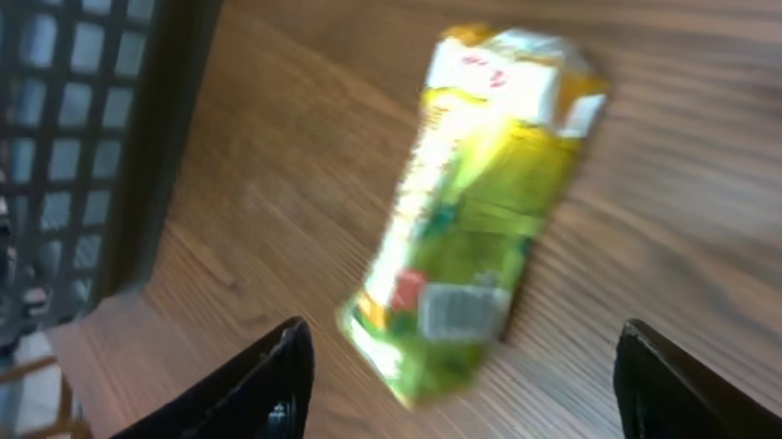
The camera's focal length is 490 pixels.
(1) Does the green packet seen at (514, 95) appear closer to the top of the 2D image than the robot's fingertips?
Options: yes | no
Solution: yes
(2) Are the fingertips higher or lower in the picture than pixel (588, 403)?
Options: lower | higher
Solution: higher
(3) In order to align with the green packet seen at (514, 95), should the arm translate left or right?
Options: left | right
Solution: right
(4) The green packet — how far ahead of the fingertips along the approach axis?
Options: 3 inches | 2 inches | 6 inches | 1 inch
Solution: 3 inches
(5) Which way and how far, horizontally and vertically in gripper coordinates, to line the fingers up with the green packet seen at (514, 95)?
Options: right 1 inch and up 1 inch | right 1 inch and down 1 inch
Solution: right 1 inch and up 1 inch
